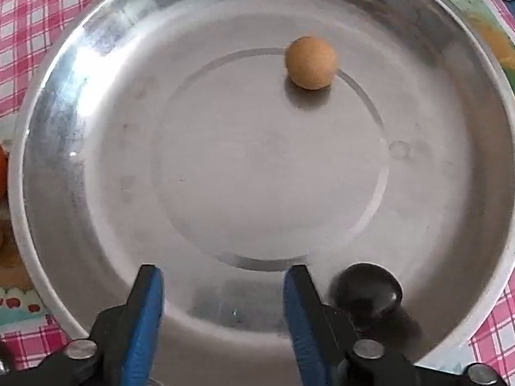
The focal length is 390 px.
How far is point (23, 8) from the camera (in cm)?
24.4
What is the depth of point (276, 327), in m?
0.158
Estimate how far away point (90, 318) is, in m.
0.143
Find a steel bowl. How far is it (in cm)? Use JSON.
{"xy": [445, 95], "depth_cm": 17.2}
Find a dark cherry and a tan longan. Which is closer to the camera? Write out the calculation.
Dark cherry: at (369, 294), depth: about 14.0 cm
Tan longan: at (310, 64), depth: about 17.5 cm
Compare the depths: 14.0 < 17.5
Closer to the camera: dark cherry
